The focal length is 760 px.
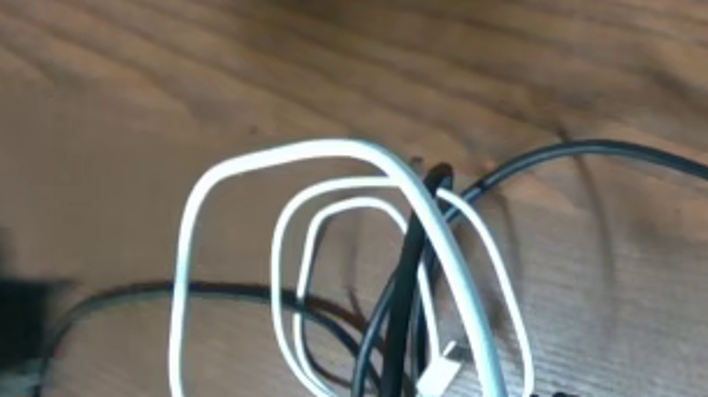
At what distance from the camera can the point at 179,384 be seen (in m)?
0.346

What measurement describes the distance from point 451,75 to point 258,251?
0.111 meters

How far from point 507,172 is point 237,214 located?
0.122 metres

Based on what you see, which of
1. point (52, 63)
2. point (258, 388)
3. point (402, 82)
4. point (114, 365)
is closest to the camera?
point (402, 82)

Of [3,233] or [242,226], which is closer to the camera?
[242,226]

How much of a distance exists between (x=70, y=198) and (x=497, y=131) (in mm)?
211

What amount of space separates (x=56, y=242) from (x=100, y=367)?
0.063 meters

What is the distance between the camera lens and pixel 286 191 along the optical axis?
32.5 cm

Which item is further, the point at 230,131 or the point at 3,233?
the point at 3,233

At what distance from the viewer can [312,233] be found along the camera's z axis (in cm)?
31.6

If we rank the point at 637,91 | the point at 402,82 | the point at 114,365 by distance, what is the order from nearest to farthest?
1. the point at 637,91
2. the point at 402,82
3. the point at 114,365

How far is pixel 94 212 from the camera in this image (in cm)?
37.4

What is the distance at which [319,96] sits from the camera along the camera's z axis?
32.0 cm

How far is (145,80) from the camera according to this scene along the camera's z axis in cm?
36.3

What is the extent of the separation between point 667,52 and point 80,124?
26.8 centimetres

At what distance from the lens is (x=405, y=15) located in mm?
303

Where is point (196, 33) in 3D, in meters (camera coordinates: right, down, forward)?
(-0.067, -0.072, 0.351)

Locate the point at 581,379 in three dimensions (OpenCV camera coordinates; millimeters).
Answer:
(82, 66, 262)

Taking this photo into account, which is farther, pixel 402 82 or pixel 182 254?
pixel 182 254

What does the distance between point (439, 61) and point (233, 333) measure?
0.145 m

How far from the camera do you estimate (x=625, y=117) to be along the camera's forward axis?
25.9 centimetres

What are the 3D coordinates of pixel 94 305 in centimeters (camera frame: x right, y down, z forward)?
(-11.6, 4.9, 37.1)

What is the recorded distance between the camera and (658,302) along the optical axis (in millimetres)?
250
